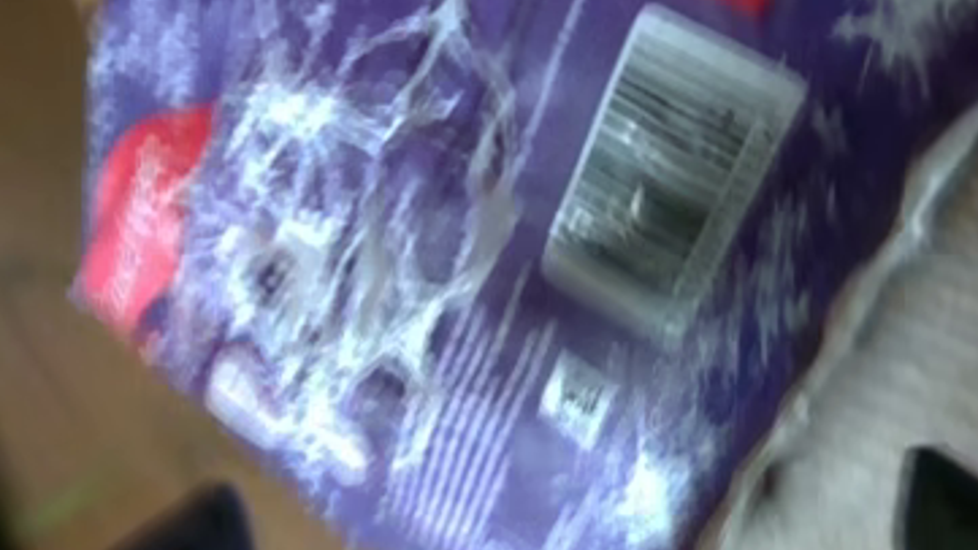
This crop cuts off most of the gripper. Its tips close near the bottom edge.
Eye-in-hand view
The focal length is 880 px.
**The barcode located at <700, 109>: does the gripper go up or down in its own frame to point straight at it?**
Up

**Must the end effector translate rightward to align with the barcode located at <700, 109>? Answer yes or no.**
Yes

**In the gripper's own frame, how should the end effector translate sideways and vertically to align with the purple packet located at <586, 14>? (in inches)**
Right 0.1 in and up 2.1 in

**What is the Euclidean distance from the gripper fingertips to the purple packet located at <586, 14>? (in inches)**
2.2 in

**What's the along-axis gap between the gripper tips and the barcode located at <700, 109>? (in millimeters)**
9 mm

